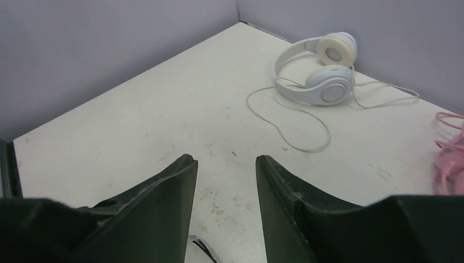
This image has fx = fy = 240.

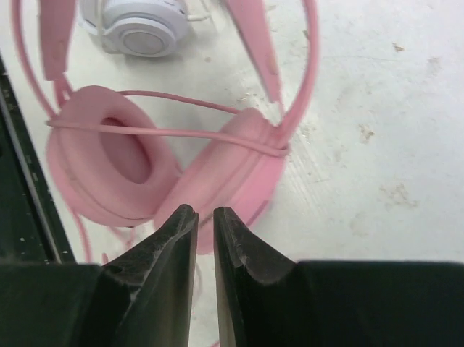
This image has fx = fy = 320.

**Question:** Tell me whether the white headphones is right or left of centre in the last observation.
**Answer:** left

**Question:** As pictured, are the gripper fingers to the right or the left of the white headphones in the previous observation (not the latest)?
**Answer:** left

